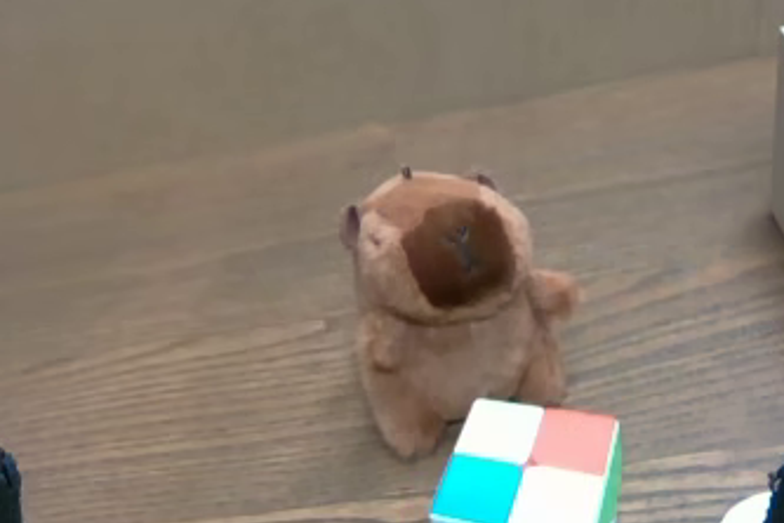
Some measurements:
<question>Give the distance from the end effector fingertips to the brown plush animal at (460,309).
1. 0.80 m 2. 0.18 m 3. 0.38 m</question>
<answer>2. 0.18 m</answer>
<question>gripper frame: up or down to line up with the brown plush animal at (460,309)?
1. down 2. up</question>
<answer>1. down</answer>
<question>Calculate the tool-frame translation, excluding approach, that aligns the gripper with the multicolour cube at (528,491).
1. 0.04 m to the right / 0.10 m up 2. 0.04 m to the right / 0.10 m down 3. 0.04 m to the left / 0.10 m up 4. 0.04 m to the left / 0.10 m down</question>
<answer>2. 0.04 m to the right / 0.10 m down</answer>
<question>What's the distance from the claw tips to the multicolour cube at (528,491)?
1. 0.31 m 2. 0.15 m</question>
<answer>2. 0.15 m</answer>
